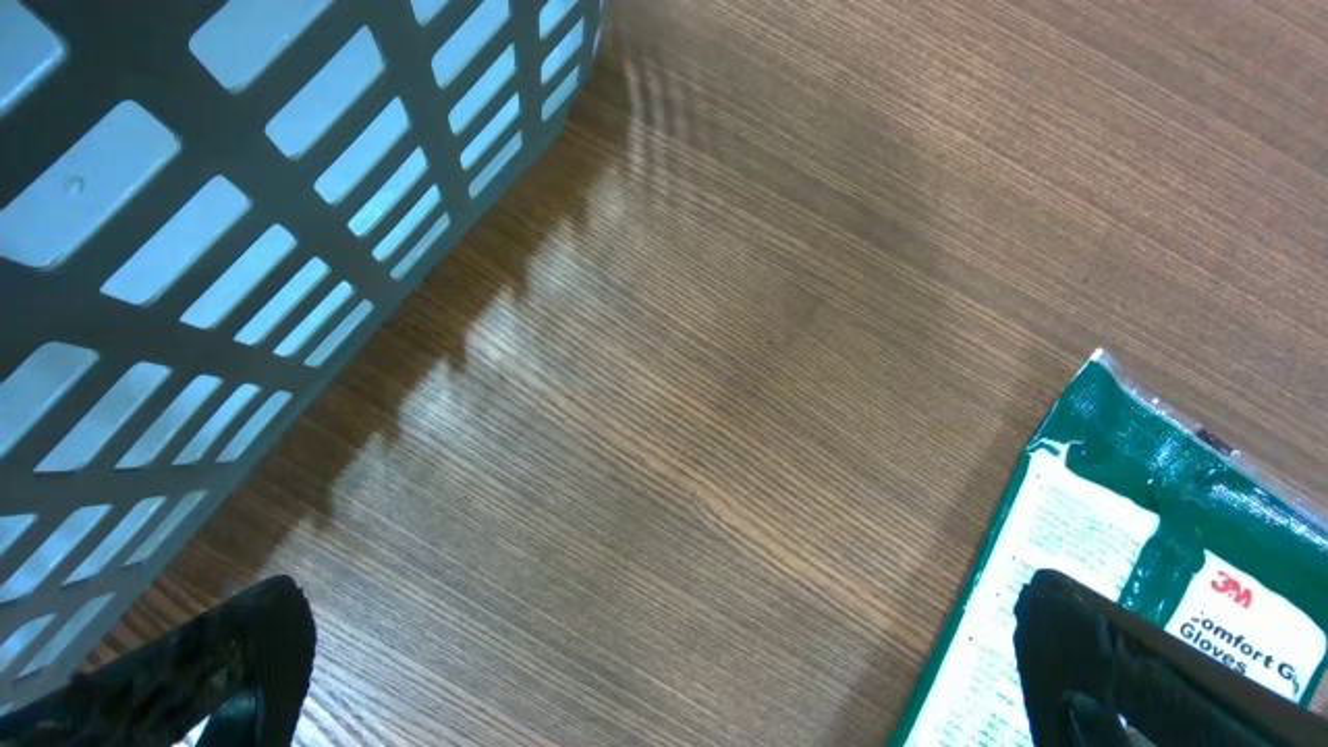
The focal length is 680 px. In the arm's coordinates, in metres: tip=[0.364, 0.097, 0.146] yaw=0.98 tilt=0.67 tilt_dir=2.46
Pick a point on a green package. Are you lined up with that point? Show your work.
Green package: pixel (1142, 509)
Spot straight below the gripper: (633, 554)
Gap right in the image ≈ 0.195 m
Gap up in the image ≈ 0.018 m
Image right, in the arm's axes = (cos(yaw), sin(yaw)) = (cos(0.98), sin(0.98)) = (0.557, 0.830)
Image up, in the arm's axes = (-sin(yaw), cos(yaw)) = (-0.830, 0.557)
Move = gap right × image right + gap up × image up = 0.195 × (0.557, 0.830) + 0.018 × (-0.830, 0.557) = (0.094, 0.172) m
Target = tip + move = (0.364, 0.097) + (0.094, 0.172) = (0.458, 0.269) m
Distance to move = √(0.094² + 0.172²) = 0.196 m
Lined up (within 0.02 m)? 0.196 ≥ 0.02, so no
